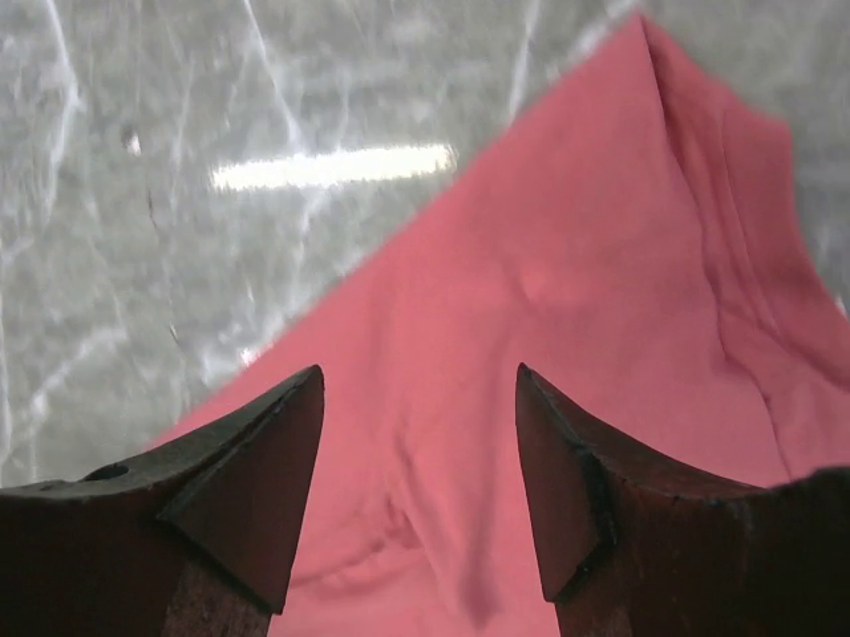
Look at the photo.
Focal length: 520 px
Is the gripper's aim off the salmon-pink cloth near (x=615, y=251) by no more than 0.037 m? Answer yes or no. no
How deep is the salmon-pink cloth relative to the fingertips, in the gripper's pointing direction? Round it. Use a full sentence. The forward offset of the salmon-pink cloth from the gripper's fingertips along the gripper's pointing direction is 0.09 m.
